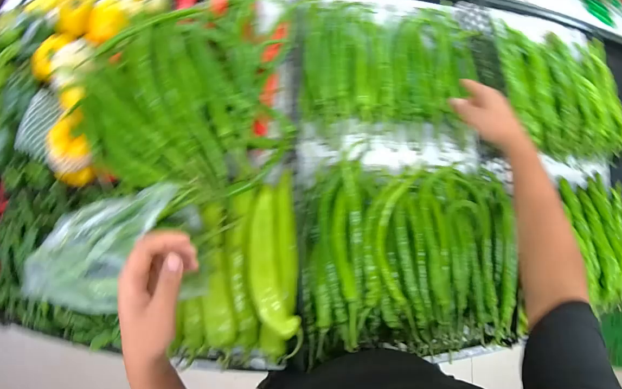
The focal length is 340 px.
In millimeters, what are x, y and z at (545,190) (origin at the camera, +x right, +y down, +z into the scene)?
(292, -1, 345)

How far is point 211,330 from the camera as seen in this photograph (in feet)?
1.429

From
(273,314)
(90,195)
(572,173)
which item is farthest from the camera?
(572,173)

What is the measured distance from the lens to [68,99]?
1.638 feet

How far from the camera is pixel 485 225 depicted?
1.610ft

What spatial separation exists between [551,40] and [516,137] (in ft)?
1.273

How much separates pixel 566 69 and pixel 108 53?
2.924 feet

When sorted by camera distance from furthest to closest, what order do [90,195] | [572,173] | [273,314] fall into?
[572,173]
[90,195]
[273,314]

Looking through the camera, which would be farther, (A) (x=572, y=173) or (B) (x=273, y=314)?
(A) (x=572, y=173)

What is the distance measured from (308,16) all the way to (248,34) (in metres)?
0.177

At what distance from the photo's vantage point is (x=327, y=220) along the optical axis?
493 millimetres

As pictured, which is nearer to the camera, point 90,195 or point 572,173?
point 90,195

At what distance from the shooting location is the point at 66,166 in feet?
1.528

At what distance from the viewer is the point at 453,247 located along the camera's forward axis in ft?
1.569

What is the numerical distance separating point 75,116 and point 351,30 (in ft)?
1.819

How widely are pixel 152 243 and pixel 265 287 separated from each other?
0.663 ft

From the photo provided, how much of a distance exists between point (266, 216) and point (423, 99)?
1.220ft

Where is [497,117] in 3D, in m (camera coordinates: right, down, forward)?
(0.270, -0.110, 0.421)

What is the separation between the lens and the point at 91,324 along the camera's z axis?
44.7 cm

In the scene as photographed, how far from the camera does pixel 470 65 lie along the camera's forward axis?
24.86 inches

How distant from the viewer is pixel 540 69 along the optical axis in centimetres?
51.3

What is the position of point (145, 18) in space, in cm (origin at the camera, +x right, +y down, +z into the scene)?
(-28.8, -29.4, 46.1)

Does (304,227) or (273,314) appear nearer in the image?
(273,314)
